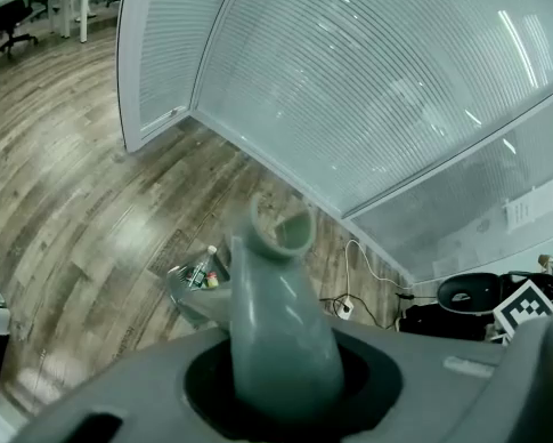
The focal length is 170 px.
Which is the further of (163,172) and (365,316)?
(365,316)

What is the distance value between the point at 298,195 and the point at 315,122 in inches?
18.26

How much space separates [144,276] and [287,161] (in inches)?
37.44

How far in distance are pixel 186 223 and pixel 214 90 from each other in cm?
74.2

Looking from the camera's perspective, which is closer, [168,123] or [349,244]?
[168,123]

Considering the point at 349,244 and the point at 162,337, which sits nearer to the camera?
the point at 162,337

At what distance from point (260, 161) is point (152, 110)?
666mm

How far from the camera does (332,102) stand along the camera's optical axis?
0.706m

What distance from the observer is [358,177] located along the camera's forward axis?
96.2cm

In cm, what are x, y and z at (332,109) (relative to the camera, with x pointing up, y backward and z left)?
(54.4, -73.0, -26.4)

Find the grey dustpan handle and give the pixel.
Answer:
(279, 306)

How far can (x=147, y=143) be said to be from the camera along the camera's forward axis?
73.6 cm

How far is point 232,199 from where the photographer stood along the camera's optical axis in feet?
2.816

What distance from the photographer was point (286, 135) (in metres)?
0.915

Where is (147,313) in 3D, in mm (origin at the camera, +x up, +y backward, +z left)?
(-319, -479, 461)

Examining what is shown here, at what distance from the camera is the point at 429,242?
3.626 ft

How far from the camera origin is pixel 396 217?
1.075 metres

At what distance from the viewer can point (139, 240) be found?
1.857 feet
